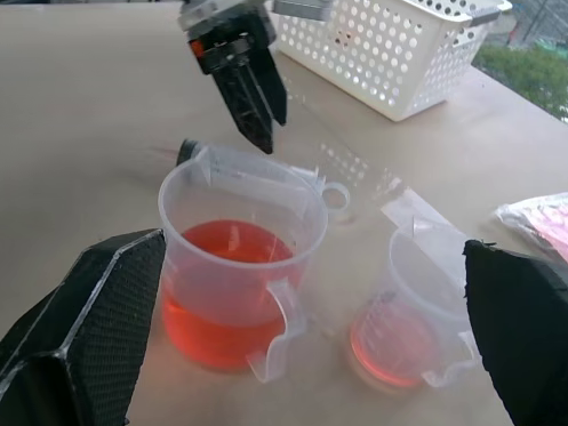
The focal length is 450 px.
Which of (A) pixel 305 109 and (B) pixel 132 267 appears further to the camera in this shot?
(A) pixel 305 109

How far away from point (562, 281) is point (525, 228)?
0.389 m

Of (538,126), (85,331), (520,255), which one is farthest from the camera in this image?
(538,126)

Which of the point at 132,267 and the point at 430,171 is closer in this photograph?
the point at 132,267

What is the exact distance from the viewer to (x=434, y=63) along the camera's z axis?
0.522 m

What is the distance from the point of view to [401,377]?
27.9 cm

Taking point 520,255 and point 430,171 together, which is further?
point 430,171

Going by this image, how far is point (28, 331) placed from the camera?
6.0cm

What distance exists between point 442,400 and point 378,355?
0.150 ft

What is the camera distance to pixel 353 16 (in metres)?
0.548

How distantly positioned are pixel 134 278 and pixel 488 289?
6.9cm

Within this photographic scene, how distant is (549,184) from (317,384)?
1.291 ft

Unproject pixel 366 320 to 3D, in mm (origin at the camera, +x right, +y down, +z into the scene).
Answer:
(53, 70, 294)

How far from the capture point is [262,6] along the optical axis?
0.326 m

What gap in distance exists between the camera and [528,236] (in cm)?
41.7

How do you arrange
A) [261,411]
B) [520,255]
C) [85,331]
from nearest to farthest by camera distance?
[85,331], [520,255], [261,411]

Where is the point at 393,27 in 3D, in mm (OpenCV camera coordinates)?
(123, -208, 520)

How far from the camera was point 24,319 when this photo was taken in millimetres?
62

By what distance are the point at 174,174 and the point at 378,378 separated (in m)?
0.174

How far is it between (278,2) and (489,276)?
0.269 metres

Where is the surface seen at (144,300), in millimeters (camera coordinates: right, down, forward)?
(-27, 17, 87)

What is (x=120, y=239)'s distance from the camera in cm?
8.5

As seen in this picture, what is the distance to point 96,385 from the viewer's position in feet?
0.212
